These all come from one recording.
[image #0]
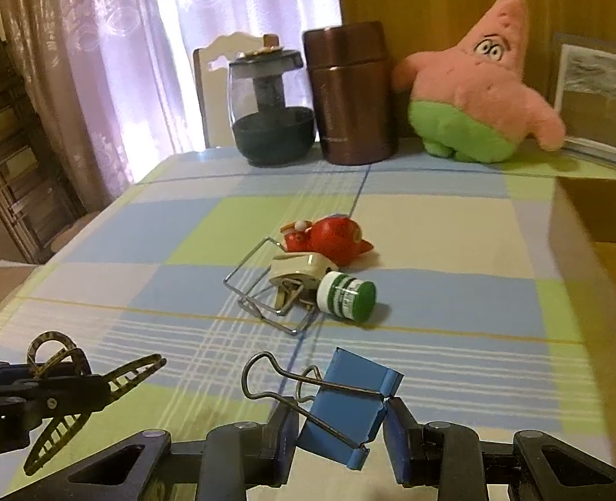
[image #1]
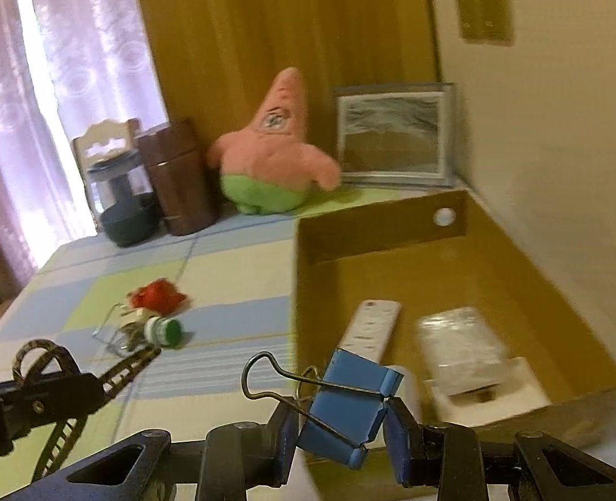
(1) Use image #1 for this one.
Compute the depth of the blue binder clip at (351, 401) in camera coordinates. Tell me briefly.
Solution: 12.6 centimetres or so.
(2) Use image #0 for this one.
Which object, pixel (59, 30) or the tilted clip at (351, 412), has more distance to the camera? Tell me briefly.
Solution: I'd go with pixel (59, 30).
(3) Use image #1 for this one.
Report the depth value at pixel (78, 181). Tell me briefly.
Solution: 158.8 centimetres or so.
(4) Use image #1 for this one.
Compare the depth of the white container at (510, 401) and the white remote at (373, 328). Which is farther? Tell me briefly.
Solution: That would be the white remote.
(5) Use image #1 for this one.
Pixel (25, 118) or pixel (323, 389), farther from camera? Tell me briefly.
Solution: I think pixel (25, 118).
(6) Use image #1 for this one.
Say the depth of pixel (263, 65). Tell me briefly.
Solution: Looks like 69.2 centimetres.
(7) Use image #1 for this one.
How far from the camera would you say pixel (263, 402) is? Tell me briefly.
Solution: Roughly 34.9 centimetres from the viewpoint.
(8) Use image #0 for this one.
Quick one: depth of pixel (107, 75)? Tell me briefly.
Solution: Estimated at 157.1 centimetres.
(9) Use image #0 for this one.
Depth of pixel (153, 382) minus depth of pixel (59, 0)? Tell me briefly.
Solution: About -112.2 centimetres.
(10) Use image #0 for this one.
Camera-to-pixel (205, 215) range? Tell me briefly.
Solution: I'd say 50.1 centimetres.
